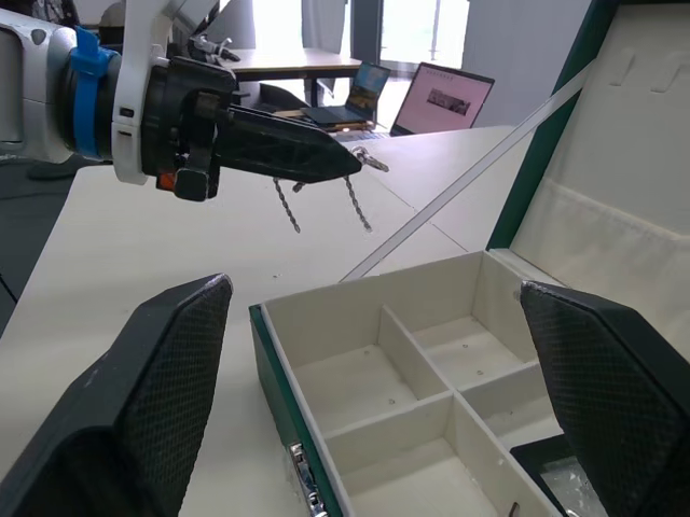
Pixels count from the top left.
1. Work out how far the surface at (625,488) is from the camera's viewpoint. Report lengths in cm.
Close to 6.7 centimetres.
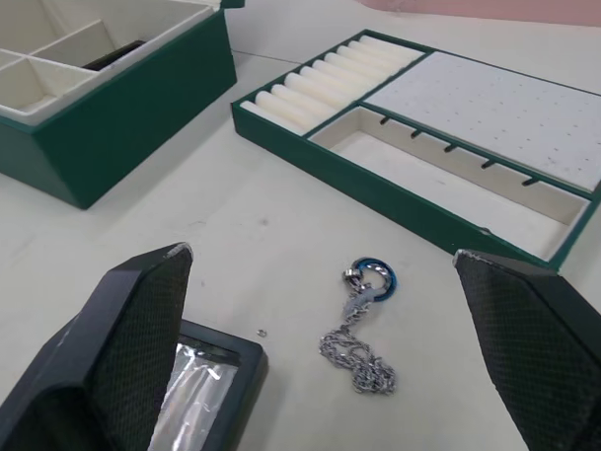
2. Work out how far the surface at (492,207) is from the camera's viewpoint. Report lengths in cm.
Close to 20.7 centimetres.
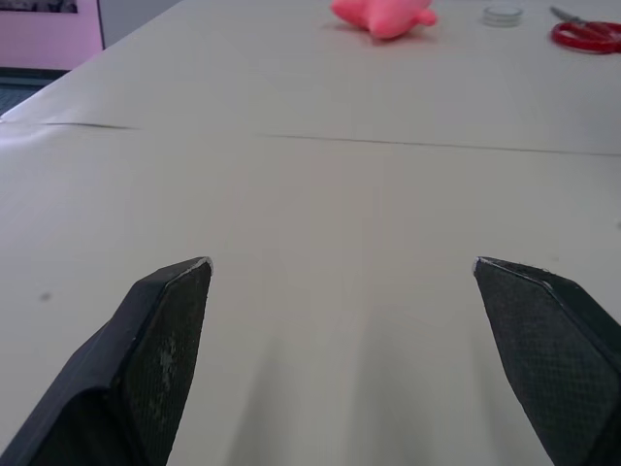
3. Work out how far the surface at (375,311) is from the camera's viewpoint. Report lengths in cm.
Close to 15.7 centimetres.
